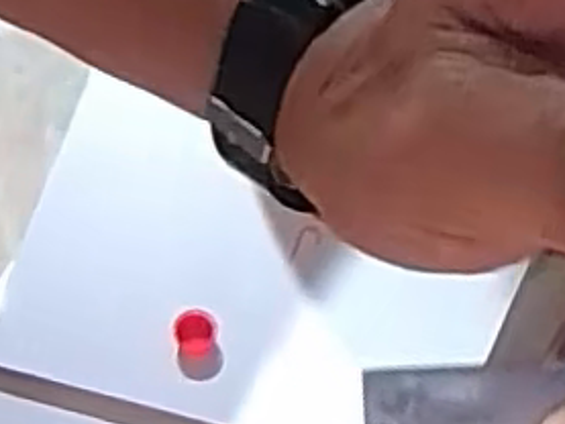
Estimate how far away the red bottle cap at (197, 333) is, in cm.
120.2
